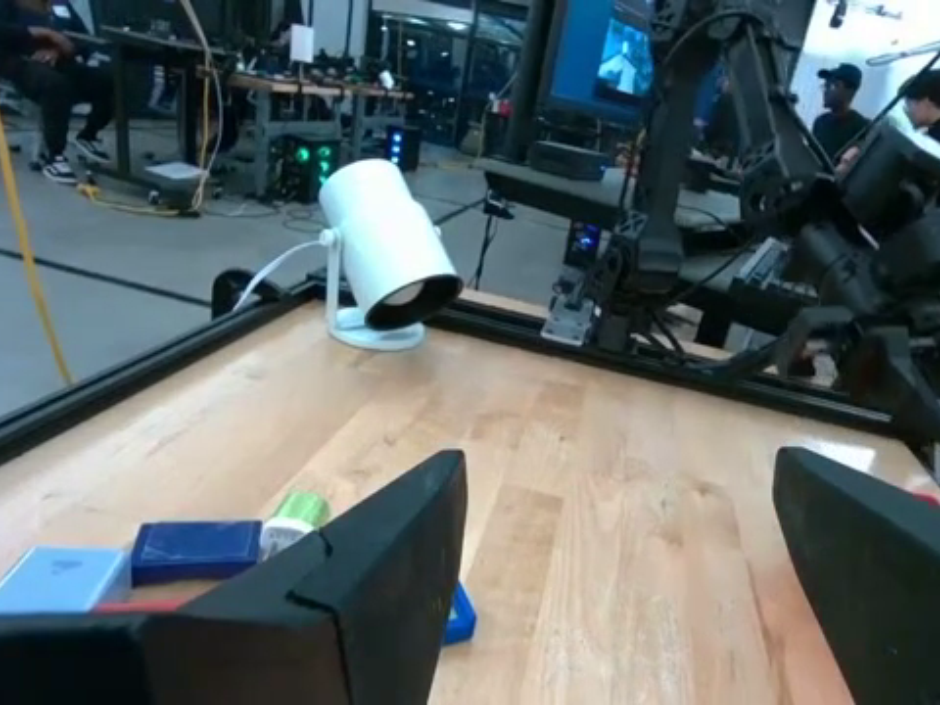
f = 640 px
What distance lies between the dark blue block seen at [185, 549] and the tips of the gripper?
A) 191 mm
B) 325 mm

B

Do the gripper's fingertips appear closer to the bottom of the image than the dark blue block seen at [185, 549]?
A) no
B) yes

A

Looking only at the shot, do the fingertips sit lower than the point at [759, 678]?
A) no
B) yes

A

